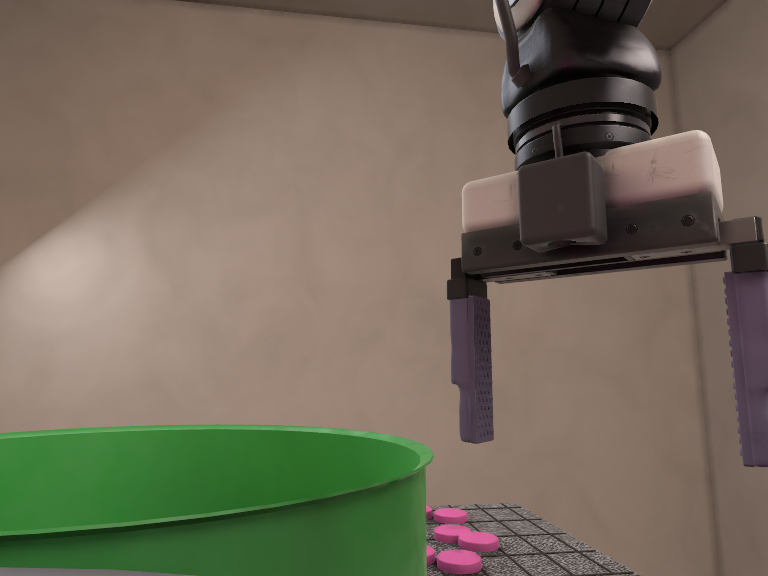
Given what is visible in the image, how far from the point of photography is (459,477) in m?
2.58

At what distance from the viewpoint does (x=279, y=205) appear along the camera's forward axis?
104.78 inches

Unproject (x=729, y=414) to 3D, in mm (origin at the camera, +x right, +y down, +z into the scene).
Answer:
(1703, 624, 2662)

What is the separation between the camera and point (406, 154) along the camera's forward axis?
2808mm

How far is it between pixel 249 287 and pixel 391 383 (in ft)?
2.69

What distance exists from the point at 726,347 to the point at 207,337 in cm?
253.4

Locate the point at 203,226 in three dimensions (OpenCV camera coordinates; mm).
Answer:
(-865, -295, 2588)

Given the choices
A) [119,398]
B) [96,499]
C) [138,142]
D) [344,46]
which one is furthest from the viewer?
[344,46]

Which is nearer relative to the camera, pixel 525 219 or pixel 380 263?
pixel 525 219

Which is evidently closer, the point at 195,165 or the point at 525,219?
the point at 525,219

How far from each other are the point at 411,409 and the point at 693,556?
63.19 inches

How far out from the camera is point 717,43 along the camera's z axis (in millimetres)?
2805

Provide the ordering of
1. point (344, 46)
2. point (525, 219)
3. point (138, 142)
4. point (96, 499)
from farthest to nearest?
point (344, 46)
point (138, 142)
point (96, 499)
point (525, 219)

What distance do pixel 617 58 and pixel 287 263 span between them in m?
2.45

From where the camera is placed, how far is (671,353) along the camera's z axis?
285.7cm

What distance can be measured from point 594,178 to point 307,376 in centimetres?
241.6

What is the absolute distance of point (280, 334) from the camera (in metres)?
2.56

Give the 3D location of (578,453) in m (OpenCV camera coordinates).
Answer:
(0.969, 0.825, 2.691)

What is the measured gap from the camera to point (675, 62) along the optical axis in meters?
3.12

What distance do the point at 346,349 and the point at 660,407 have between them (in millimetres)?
1657

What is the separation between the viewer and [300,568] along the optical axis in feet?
0.92

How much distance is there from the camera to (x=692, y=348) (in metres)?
2.88

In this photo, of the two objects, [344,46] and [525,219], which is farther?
[344,46]
